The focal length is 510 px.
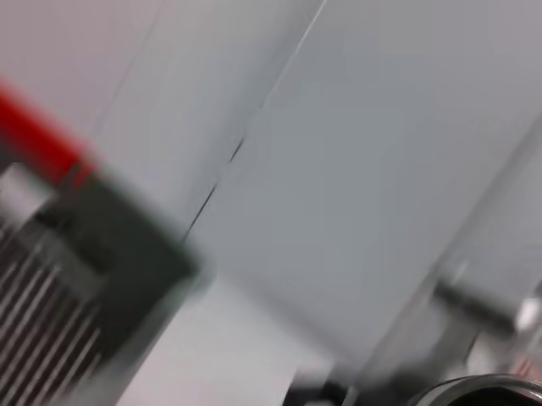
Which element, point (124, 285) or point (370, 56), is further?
point (370, 56)

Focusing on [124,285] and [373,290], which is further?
[373,290]

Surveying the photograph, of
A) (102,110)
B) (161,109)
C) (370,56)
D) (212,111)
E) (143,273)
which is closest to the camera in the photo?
(143,273)

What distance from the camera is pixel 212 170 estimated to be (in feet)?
2.907

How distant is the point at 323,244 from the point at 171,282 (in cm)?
60.6

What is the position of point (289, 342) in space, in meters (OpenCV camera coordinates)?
(0.041, 0.240, 0.904)

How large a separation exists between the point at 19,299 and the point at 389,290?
65.5cm

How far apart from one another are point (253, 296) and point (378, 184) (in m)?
0.297

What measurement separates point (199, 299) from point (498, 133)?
0.555 metres

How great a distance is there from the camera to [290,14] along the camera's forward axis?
0.799 meters

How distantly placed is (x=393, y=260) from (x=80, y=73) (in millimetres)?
593

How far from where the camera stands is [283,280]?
0.916 metres

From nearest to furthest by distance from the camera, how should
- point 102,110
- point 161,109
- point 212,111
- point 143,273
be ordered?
1. point 143,273
2. point 102,110
3. point 161,109
4. point 212,111

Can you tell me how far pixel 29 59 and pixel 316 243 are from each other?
582mm

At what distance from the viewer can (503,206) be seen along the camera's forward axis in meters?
0.843

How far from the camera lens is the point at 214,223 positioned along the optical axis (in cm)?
94.2

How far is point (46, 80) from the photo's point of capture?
46.0cm

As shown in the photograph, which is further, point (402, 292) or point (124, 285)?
point (402, 292)

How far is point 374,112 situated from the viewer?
0.878 meters

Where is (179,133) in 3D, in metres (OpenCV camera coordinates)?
(-0.120, -0.101, 0.713)

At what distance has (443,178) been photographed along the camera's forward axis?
2.820ft

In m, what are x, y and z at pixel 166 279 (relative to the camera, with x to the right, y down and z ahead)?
(-0.061, 0.045, 0.318)

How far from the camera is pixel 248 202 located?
928 mm
